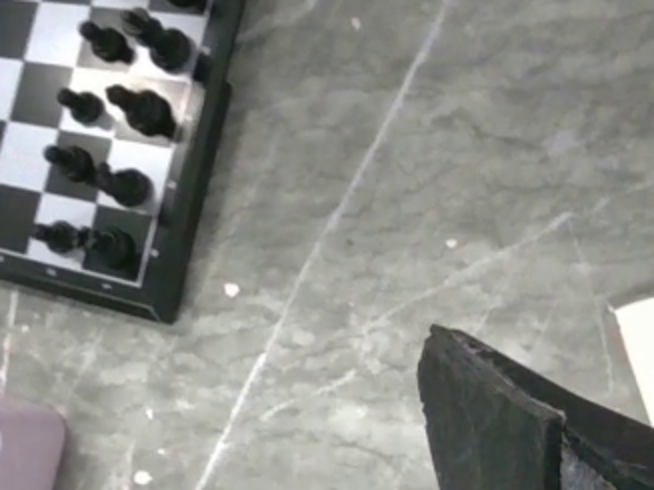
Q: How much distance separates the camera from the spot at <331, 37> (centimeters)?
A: 39.6 cm
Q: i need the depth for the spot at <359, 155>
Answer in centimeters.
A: 38.4 cm
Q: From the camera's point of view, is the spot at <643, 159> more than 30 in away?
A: No
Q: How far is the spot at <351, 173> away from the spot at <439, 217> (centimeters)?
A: 4.3 cm
